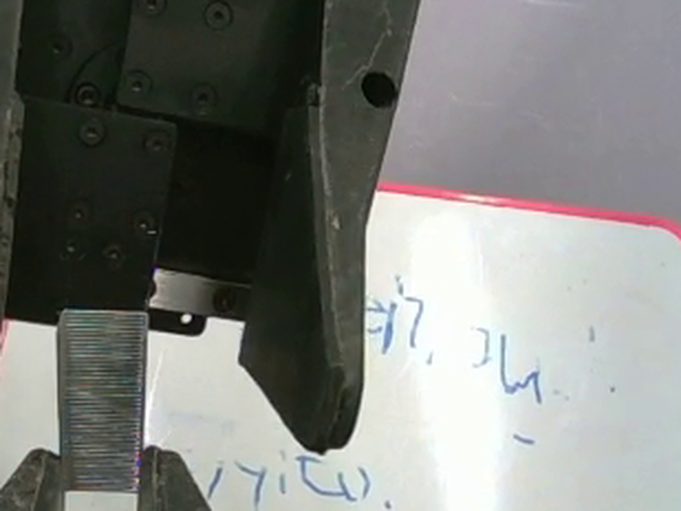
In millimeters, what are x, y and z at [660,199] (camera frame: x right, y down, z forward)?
(254, -43, 857)

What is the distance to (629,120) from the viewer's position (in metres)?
0.81

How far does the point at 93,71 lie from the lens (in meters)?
0.21

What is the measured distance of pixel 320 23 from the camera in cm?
20.2

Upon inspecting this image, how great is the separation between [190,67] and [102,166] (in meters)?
0.03

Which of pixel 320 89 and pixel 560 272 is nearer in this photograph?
pixel 320 89

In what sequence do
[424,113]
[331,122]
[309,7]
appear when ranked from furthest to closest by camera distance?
1. [424,113]
2. [309,7]
3. [331,122]

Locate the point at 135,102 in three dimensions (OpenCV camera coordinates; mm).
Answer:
(-45, -34, 209)

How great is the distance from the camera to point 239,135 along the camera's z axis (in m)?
0.22

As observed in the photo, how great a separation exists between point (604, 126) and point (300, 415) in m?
0.69

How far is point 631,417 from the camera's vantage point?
58.6 centimetres

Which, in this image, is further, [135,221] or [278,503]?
[278,503]

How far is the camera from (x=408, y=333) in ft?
1.94

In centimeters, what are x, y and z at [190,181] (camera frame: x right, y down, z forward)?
(-3.6, -1.7, 22.3)

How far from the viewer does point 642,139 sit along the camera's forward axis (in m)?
0.82

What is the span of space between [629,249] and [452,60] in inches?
8.06

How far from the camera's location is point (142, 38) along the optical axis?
0.21 meters

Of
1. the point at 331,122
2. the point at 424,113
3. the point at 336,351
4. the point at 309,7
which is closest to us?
the point at 336,351

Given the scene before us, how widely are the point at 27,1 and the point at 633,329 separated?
483 mm

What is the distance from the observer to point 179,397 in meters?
0.55

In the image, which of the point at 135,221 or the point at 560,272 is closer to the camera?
the point at 135,221

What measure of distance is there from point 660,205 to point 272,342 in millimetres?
726

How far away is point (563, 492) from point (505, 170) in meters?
0.32
